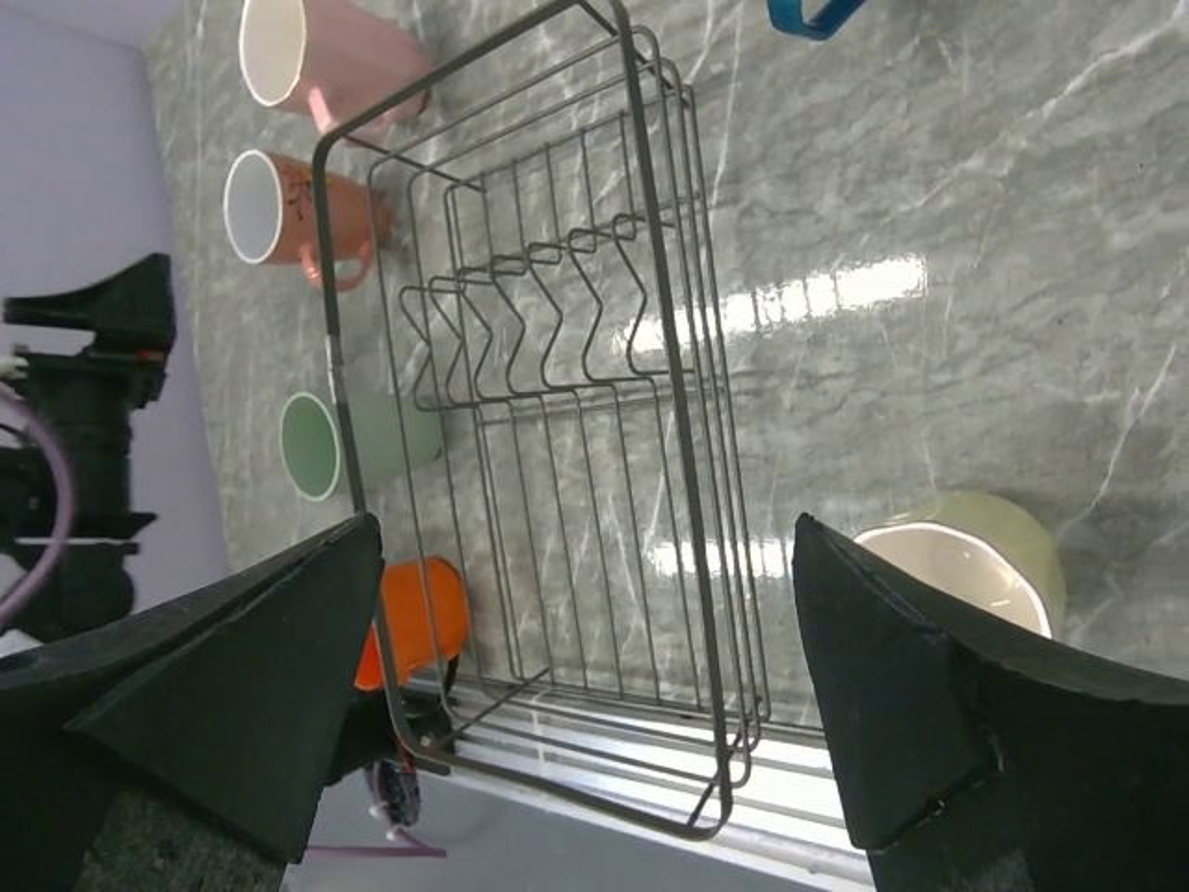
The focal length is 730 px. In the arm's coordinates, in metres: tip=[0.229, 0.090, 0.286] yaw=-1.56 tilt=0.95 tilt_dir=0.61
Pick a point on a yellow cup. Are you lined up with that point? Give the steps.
Yellow cup: pixel (972, 547)
Spot straight below the gripper: (946, 417)
Error right in the image ≈ 0.040 m
Error up in the image ≈ -0.035 m
Image right, in the arm's axes = (cos(yaw), sin(yaw)) = (cos(-1.56), sin(-1.56)) = (0.011, -1.000)
Image up, in the arm's axes = (-sin(yaw), cos(yaw)) = (1.000, 0.011)
Move = error right × image right + error up × image up = 0.040 × (0.011, -1.000) + (-0.035) × (1.000, 0.011) = (-0.035, -0.040) m
Goal = tip + move = (0.229, 0.090) + (-0.035, -0.040) = (0.194, 0.050) m
Length of the move = √((-0.035)² + (-0.040)²) = 0.053 m
Lined up (within 0.02 m)? 0.053 ≥ 0.02, so no
